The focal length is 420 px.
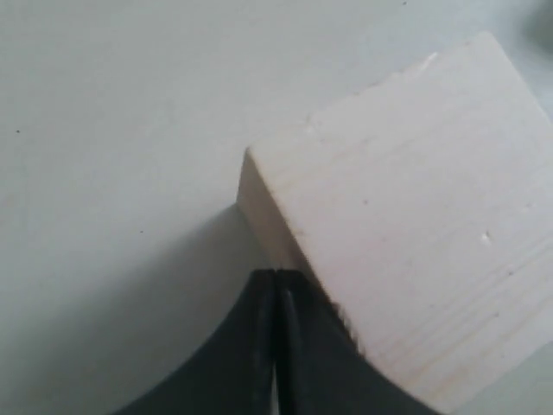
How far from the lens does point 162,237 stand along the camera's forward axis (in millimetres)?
177

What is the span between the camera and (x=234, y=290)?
0.575ft

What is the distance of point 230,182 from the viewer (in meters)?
0.18

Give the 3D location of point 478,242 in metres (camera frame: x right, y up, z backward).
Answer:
(0.050, -0.013, -0.106)

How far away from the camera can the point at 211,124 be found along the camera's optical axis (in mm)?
190

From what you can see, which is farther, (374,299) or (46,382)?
(46,382)

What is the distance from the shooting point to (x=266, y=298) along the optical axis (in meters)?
0.10

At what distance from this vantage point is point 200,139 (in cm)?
18.8

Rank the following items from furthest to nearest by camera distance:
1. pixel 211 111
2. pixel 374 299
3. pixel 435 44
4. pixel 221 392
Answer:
pixel 435 44, pixel 211 111, pixel 374 299, pixel 221 392

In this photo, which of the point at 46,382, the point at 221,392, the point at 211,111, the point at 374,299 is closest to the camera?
the point at 221,392

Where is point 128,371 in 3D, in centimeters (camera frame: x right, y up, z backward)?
(-5.6, -7.0, -16.4)

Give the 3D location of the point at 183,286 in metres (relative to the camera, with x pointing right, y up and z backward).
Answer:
(-0.037, -0.040, -0.173)

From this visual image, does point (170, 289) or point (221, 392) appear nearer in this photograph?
point (221, 392)

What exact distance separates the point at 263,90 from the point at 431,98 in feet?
0.32

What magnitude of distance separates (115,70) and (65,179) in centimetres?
5.3

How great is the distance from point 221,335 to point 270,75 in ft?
0.47

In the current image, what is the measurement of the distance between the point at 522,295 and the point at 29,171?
0.18m

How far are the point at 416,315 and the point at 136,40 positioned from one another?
16.6cm

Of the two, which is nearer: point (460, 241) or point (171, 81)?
point (460, 241)

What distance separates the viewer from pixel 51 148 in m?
0.18

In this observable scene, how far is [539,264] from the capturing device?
107 millimetres

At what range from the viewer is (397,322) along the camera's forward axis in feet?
0.33

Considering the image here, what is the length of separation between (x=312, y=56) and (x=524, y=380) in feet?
0.56
